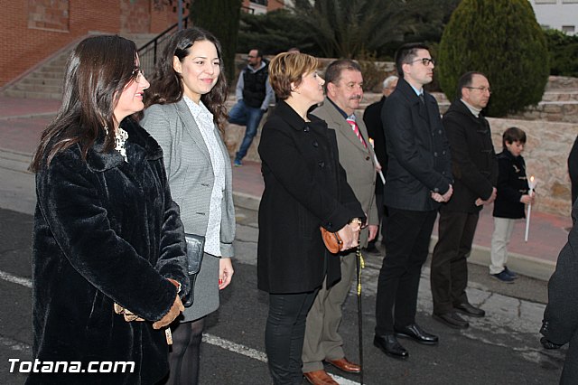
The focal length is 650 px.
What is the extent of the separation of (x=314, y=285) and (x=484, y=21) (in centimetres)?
919

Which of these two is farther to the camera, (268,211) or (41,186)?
(268,211)

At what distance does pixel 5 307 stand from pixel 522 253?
18.7 feet

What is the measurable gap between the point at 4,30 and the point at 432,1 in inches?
549

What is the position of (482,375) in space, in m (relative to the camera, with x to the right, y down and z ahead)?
(1.39, 1.31, 4.67)

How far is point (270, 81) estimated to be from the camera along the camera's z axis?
153 inches

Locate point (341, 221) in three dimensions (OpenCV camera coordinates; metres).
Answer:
(0.30, 0.17, 3.71)

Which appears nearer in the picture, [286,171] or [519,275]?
[286,171]

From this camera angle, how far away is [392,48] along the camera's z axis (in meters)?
20.6

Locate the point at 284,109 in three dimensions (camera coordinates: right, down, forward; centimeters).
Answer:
(-3, -49, 383)

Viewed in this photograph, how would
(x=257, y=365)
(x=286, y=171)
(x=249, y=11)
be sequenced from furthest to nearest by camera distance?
(x=249, y=11), (x=257, y=365), (x=286, y=171)

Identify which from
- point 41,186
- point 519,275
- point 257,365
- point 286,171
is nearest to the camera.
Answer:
point 41,186

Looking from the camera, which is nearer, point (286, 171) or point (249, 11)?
point (286, 171)

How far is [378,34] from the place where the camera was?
19391 millimetres

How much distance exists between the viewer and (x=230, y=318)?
5.39 meters

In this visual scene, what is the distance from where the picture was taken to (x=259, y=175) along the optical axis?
11.6m

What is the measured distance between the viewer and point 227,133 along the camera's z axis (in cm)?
1313

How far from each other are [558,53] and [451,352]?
16.3 m

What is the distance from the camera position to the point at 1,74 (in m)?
21.5

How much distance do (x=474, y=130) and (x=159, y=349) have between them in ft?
12.5

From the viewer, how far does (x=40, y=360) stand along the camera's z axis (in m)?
2.35

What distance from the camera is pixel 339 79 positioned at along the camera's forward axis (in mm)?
4609

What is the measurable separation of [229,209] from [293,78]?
2.92 feet
